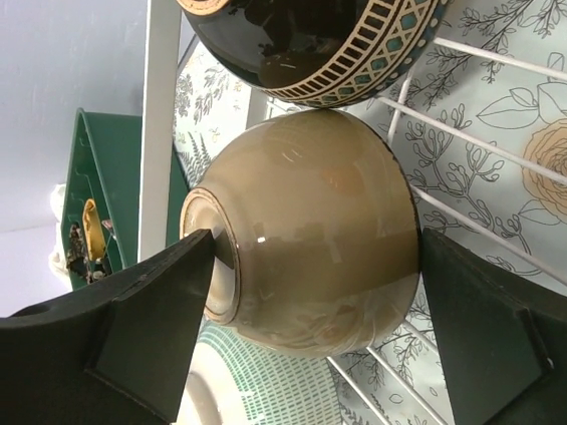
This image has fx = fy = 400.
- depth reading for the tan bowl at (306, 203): 13 cm
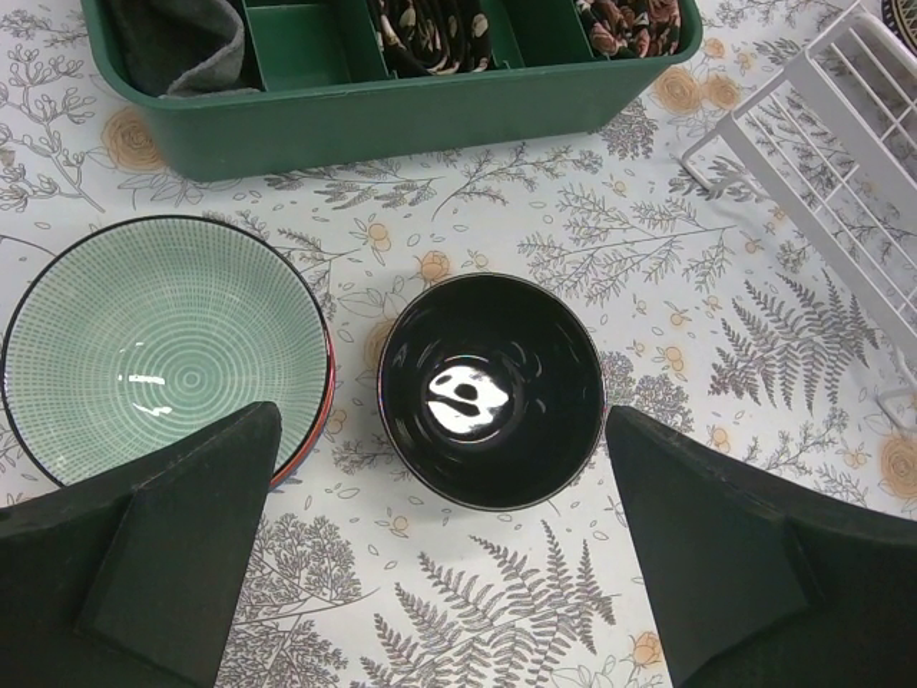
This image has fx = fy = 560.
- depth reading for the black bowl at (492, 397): 31 cm
